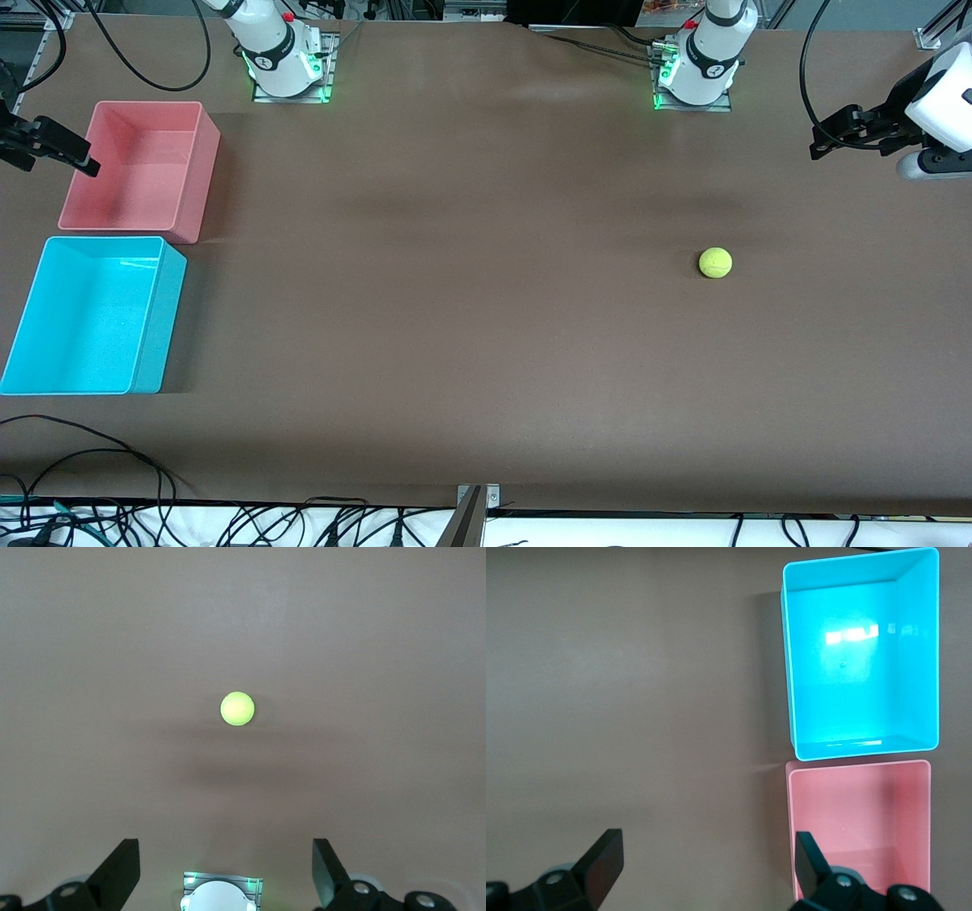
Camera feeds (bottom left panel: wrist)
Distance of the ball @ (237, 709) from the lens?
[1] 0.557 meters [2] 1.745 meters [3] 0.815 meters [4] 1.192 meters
1
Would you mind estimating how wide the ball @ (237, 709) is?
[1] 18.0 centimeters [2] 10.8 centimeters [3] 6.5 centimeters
3
